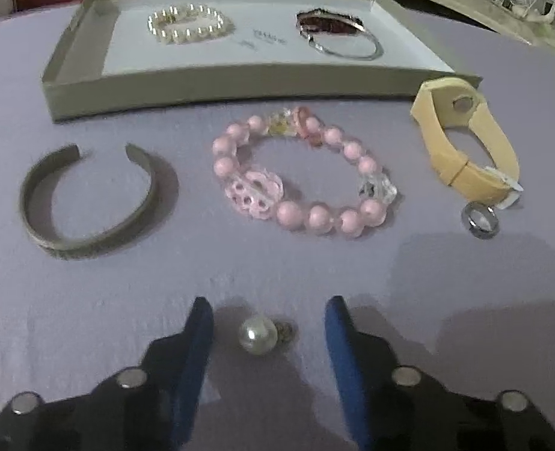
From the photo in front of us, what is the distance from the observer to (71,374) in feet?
0.355

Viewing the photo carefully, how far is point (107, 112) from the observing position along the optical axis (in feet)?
0.619

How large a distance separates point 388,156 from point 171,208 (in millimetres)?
121

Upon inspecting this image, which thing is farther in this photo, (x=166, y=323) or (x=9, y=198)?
(x=9, y=198)

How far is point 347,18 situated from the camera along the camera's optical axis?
31.1cm

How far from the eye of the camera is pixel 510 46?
16.08 inches

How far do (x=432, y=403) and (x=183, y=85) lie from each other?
187 millimetres

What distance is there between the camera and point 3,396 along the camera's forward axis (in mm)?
96

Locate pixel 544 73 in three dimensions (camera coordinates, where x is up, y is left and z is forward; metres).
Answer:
(0.205, -0.367, 0.376)

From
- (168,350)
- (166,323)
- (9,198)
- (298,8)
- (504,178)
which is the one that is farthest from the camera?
(298,8)

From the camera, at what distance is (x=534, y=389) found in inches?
4.88

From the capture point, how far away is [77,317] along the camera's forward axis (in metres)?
0.121

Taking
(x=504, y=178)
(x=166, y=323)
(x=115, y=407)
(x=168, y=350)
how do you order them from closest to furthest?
(x=115, y=407)
(x=168, y=350)
(x=166, y=323)
(x=504, y=178)

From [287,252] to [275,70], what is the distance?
4.23 inches

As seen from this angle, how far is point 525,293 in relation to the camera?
15.5cm

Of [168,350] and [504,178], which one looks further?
[504,178]

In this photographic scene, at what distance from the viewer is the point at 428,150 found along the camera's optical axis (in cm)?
20.0

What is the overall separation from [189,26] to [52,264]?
230 mm

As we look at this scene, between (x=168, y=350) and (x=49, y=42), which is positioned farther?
(x=49, y=42)

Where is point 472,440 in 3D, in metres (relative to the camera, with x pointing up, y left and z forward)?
(-0.049, -0.045, 0.065)

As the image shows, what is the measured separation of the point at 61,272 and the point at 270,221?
0.092m

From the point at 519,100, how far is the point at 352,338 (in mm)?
332

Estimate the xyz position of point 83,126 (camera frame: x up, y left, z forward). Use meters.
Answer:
(0.056, 0.109, 0.183)
